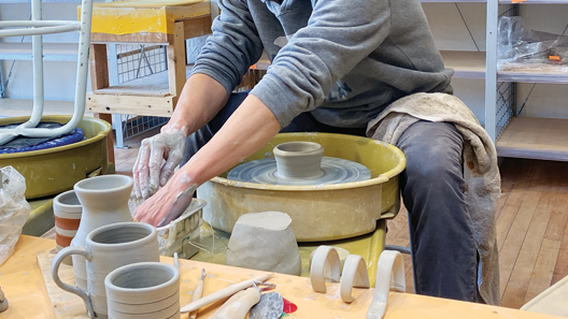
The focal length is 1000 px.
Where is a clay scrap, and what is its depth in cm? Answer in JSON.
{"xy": [265, 244], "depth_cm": 187.5}
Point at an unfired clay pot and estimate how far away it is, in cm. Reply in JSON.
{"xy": [99, 212], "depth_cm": 172.2}
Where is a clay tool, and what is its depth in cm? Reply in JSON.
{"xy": [224, 293], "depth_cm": 170.4}
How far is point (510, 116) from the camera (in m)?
4.784
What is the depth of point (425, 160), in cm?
225.1
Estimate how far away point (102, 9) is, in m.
4.206
